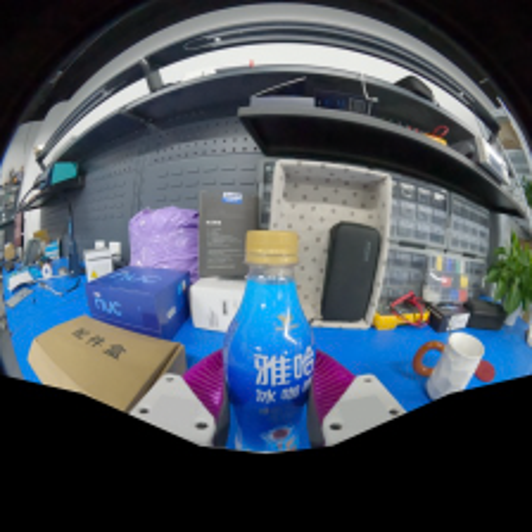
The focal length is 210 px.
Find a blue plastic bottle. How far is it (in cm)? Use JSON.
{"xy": [269, 352], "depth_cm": 9.2}
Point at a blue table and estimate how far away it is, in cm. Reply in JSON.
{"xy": [381, 357], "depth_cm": 31.7}
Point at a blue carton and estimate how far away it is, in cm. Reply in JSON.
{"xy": [138, 298], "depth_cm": 30.1}
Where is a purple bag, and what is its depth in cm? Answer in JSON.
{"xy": [165, 238], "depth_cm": 46.4}
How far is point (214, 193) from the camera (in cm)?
42.9
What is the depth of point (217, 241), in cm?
45.6
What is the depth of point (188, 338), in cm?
37.4
